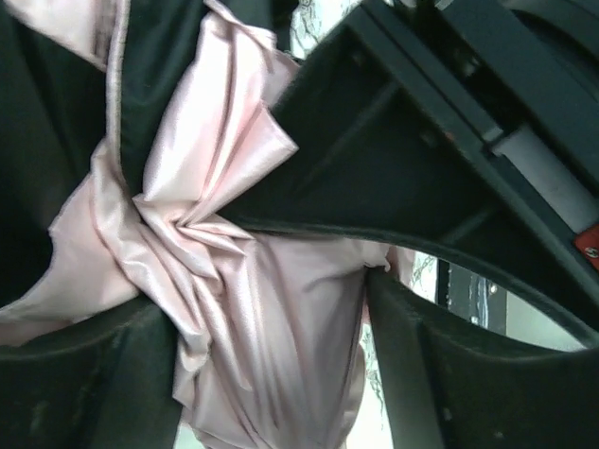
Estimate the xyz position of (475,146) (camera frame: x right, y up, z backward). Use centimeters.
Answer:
(3.9, 1.7, -8.1)

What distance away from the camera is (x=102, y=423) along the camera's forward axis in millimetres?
72

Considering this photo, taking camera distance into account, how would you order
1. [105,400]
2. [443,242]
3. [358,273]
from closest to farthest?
[105,400] < [443,242] < [358,273]

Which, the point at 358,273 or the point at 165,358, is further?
the point at 358,273

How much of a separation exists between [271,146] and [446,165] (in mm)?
47

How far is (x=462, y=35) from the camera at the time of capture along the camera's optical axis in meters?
0.078

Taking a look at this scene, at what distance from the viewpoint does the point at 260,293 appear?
0.380 feet

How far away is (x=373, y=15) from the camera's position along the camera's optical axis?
8.6cm

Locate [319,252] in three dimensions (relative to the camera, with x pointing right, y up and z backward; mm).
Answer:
(7, -9, -122)

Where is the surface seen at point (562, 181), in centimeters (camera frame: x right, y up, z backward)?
(5.7, 0.9, -8.0)

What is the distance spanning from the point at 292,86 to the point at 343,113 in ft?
0.051

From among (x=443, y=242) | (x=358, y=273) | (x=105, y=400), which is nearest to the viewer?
(x=105, y=400)

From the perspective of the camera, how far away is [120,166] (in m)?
0.094

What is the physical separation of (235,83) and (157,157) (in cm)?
2.9

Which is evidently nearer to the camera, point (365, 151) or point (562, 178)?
point (562, 178)

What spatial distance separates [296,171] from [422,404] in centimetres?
6.9

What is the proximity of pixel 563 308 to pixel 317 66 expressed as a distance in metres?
0.084

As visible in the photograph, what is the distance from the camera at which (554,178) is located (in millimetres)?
80

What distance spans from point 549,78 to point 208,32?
80 millimetres

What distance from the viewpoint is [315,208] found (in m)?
0.112

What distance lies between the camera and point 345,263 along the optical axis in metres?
0.125

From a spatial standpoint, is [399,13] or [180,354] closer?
[399,13]

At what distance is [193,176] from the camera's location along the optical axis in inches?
3.95
